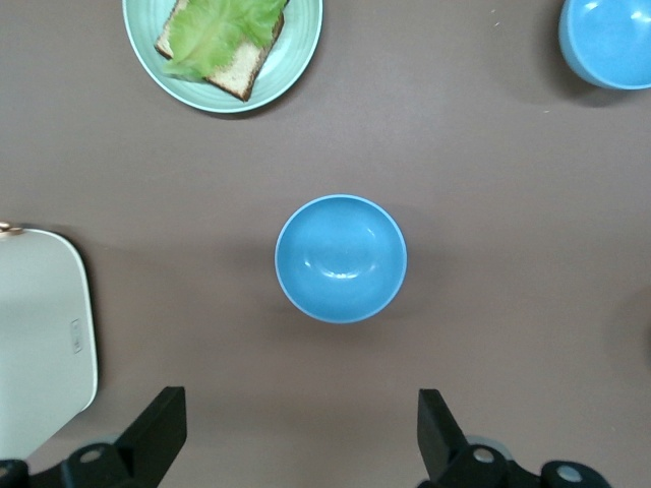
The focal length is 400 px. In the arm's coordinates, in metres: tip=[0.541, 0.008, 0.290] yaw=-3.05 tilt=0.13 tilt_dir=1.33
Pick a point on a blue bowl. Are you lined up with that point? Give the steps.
Blue bowl: at (340, 248)
Going straight down, the gripper lands at: (330, 249)
Error right in the image ≈ 0.010 m
Error up in the image ≈ 0.002 m
Image right, in the arm's axes = (cos(yaw), sin(yaw)) = (cos(-3.05), sin(-3.05)) = (-0.996, -0.091)
Image up, in the arm's axes = (-sin(yaw), cos(yaw)) = (0.091, -0.996)
Move = error right × image right + error up × image up = 0.010 × (-0.996, -0.091) + 0.002 × (0.091, -0.996) = (-0.010, -0.003) m
New position = tip + move = (0.541, 0.008) + (-0.010, -0.003) = (0.531, 0.005) m
Length of the move = √((-0.010)² + (-0.003)²) = 0.010 m
Lined up (within 0.02 m)? 0.010 < 0.02, so yes
